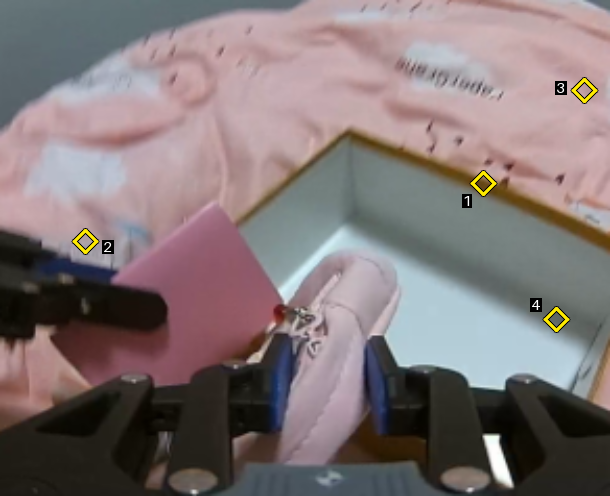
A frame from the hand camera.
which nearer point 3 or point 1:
Point 1.
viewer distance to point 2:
40.9 centimetres.
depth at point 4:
38.2 centimetres.
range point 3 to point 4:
43.5 centimetres.
